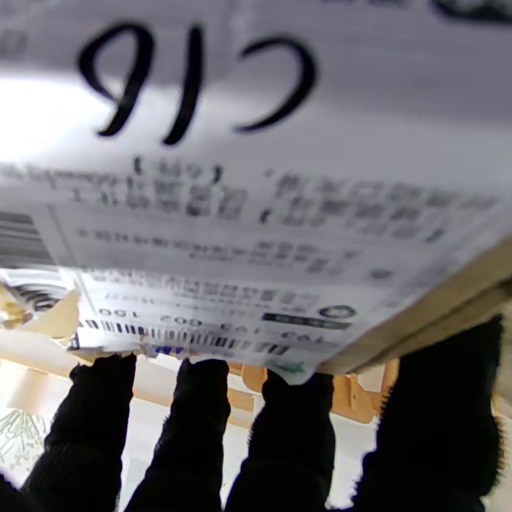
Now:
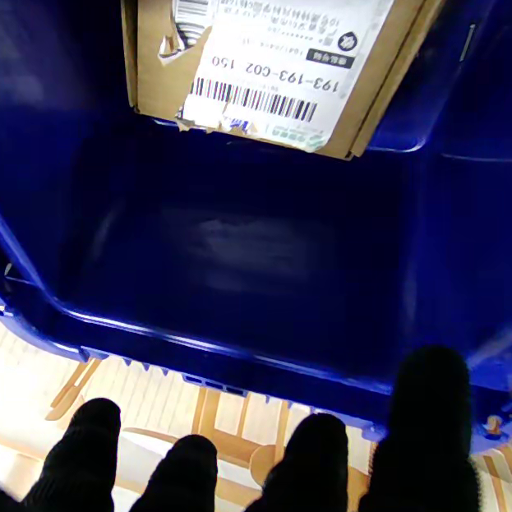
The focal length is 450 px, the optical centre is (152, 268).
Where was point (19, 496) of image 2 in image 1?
[32, 405]
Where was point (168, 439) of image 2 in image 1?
hidden
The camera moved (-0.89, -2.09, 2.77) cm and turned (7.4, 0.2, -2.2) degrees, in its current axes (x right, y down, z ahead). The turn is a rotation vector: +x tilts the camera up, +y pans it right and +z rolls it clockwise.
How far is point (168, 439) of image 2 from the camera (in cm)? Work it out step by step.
In image 1: hidden, so can't triangulate
Depth ≈ 52.7 cm
